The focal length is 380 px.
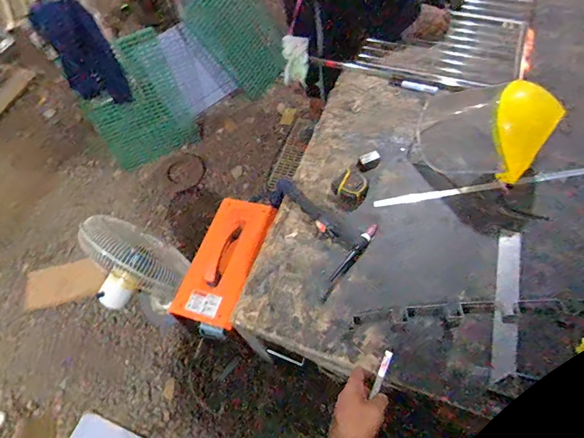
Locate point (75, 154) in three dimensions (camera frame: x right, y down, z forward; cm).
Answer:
(-126.0, -37.7, 221.7)

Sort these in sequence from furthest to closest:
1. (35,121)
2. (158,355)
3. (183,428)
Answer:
(35,121)
(158,355)
(183,428)

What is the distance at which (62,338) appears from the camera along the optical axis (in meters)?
1.607

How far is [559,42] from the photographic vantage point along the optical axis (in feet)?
4.135

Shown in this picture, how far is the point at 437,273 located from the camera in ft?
2.648

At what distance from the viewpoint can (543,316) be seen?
748 mm

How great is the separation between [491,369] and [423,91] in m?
0.729

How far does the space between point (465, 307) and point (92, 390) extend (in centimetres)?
144.6

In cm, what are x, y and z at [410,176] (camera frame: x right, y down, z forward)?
(29.2, -10.4, 94.0)

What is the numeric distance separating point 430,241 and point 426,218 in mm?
54

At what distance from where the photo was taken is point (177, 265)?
132.4cm

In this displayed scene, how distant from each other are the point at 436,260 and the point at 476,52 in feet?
2.292

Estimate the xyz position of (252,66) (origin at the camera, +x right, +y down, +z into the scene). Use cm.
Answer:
(-21.1, -82.2, 205.9)

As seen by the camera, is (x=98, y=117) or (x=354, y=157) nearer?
(x=354, y=157)

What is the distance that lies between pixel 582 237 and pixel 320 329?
624 millimetres

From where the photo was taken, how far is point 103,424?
1438 millimetres

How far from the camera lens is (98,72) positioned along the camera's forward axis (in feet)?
5.809

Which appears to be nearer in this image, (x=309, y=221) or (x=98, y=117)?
(x=309, y=221)

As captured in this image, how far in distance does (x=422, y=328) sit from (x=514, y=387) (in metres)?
0.178

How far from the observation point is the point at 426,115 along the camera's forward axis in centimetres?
103.3

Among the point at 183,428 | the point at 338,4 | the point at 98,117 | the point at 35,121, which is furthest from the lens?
the point at 35,121

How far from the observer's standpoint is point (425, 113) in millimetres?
1045

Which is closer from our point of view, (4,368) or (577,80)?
(577,80)
